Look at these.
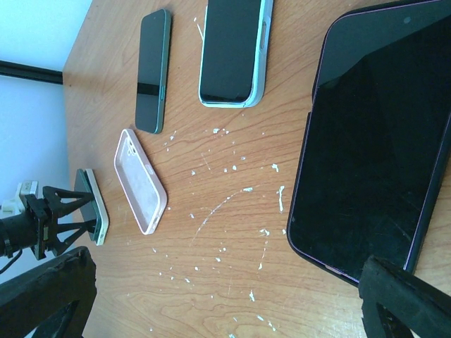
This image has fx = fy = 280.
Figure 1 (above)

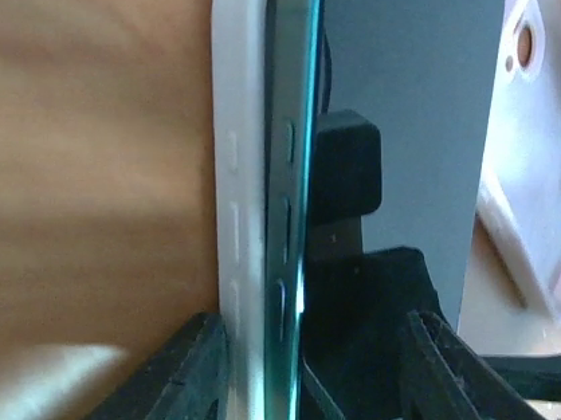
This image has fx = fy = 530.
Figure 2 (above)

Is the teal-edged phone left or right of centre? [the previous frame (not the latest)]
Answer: left
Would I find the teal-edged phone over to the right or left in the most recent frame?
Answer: right
